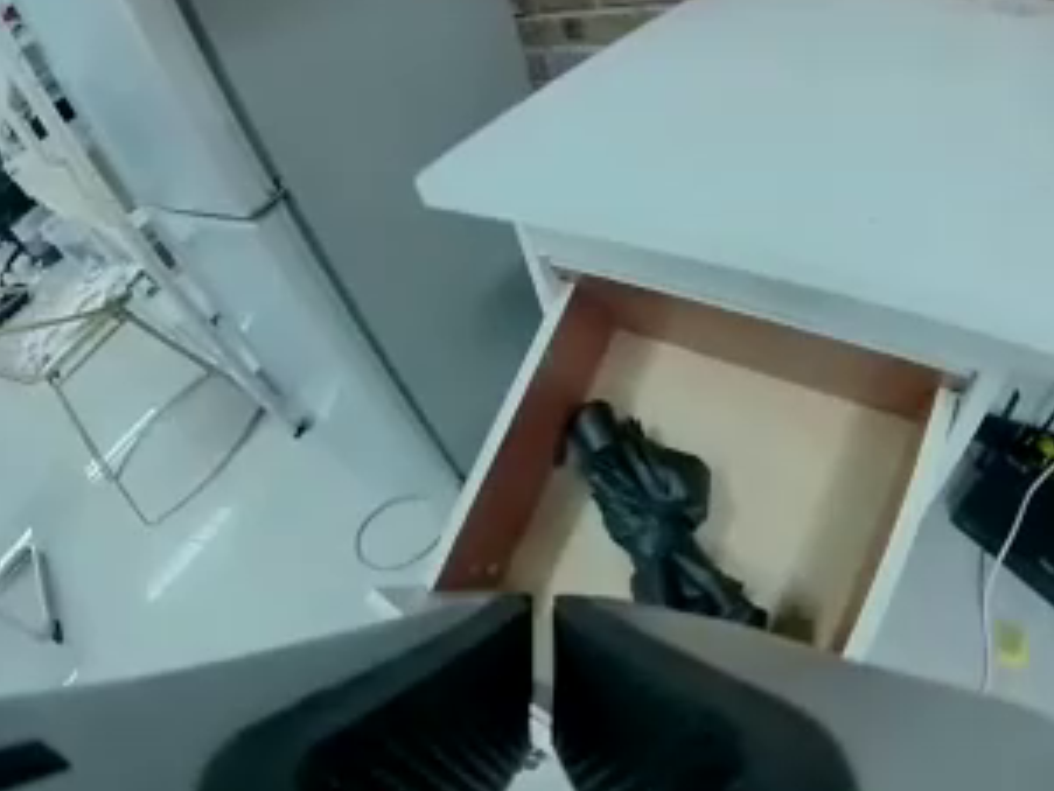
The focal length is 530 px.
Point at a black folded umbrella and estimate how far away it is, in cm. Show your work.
Pixel: (660, 509)
Edges: (615, 542), (710, 497)
Size in pixels = sqrt((710 - 615)^2 + (542 - 497)^2) = 105 px
True size: about 7.7 cm
Depth = focal length * true size / size in pixels = 530 * 7.7 / 105 = 38.9 cm
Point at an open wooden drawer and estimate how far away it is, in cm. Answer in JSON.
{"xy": [817, 449], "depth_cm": 38.3}
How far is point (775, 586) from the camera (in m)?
0.360
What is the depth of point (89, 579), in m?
1.007
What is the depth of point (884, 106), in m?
0.287
